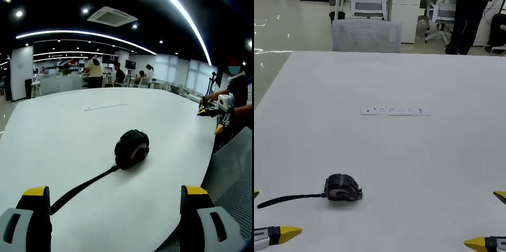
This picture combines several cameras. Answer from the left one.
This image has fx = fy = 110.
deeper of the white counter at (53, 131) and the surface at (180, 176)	the white counter at (53, 131)
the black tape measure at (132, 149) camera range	23.0 cm
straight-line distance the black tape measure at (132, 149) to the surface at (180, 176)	15.7 cm
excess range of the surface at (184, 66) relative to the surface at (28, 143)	461.2 cm
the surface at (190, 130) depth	50.7 cm
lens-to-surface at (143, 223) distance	14.1 cm
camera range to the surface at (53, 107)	55.0 cm
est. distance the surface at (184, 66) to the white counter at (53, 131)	662.8 cm
